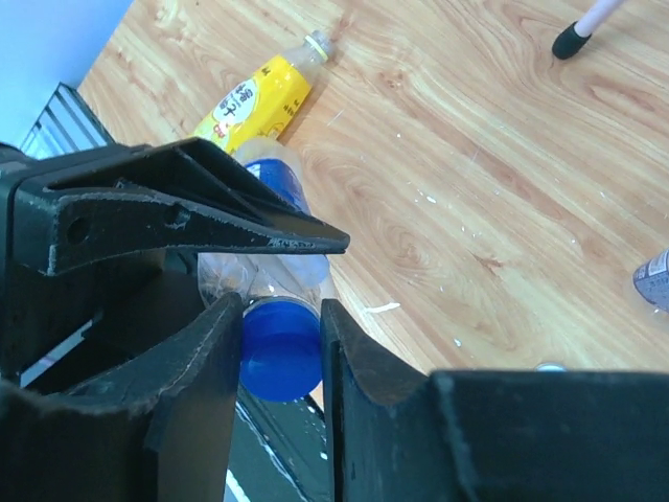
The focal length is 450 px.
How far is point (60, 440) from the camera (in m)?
0.046
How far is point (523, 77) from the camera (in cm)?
37.5
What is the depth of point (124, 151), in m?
0.149
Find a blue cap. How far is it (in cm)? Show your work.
Position in the image: (279, 324)
Edge pixels: (281, 300), (281, 401)
Apparent size = 401 - 300 = 101 px
True size ≈ 3.3 cm
Depth = focal length × true size / apparent size = 450 × 3.3 / 101 = 14.7 cm
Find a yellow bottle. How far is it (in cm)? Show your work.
Position in the image: (255, 112)
Edge pixels: (251, 76), (290, 118)
Apparent size = √((290 - 251)² + (118 - 76)²) = 57 px
True size ≈ 5.6 cm
Depth = focal length × true size / apparent size = 450 × 5.6 / 57 = 44.2 cm
